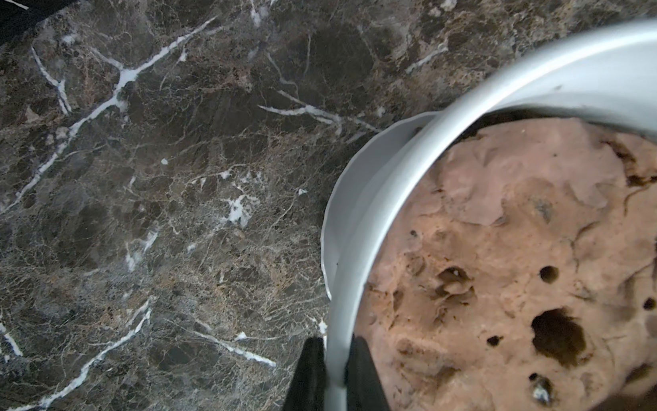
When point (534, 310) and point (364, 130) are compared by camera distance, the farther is point (364, 130).
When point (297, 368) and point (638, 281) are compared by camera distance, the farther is point (638, 281).
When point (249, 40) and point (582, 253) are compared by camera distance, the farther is point (249, 40).
